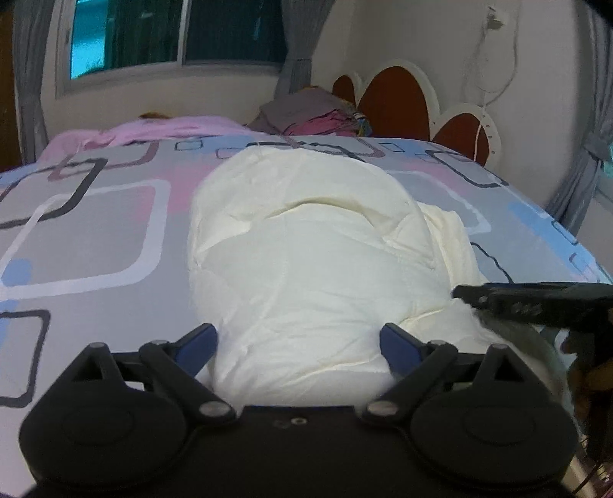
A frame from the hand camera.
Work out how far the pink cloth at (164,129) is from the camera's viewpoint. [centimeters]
71.4 centimeters
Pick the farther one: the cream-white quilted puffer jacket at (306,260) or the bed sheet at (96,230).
The bed sheet
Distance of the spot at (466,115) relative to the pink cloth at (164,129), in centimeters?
125.6 centimeters
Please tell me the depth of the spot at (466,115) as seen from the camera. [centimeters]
106.3 centimeters
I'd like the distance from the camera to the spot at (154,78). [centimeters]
137.9 centimeters
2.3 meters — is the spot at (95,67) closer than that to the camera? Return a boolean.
True
